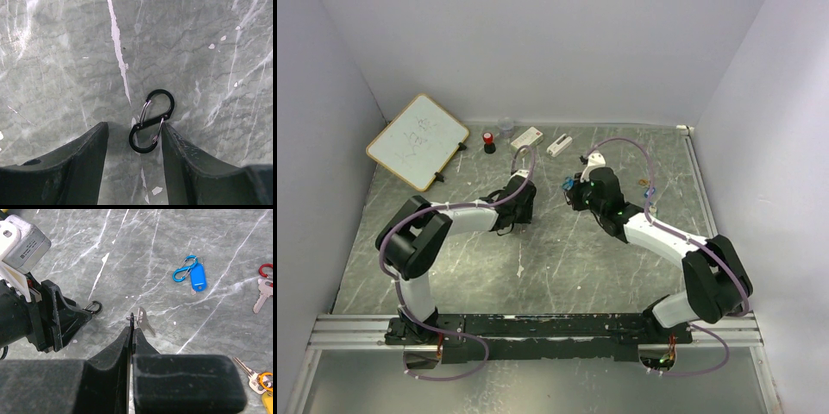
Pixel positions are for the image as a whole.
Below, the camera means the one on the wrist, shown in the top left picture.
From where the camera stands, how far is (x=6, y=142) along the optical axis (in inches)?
6.05

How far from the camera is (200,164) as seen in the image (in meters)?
0.079

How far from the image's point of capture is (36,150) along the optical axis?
0.155 m

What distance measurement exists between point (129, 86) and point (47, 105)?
6.3cm

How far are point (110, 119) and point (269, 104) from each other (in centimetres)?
12.7

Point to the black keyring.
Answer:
[153, 121]

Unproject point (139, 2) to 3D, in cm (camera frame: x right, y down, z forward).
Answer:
(0.2, -7.2, 14.4)

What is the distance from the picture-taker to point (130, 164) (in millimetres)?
158

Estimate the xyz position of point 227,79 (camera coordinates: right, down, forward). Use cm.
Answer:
(7.1, -1.8, 15.2)

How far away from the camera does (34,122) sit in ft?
0.500

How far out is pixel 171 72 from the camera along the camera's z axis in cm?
15.1

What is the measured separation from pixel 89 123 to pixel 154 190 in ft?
0.249

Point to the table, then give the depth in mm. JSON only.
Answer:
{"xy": [57, 56], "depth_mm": 147}

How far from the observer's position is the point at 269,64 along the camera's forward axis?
0.497 ft

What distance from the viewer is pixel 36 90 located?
0.150 meters

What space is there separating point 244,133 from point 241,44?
0.231 ft
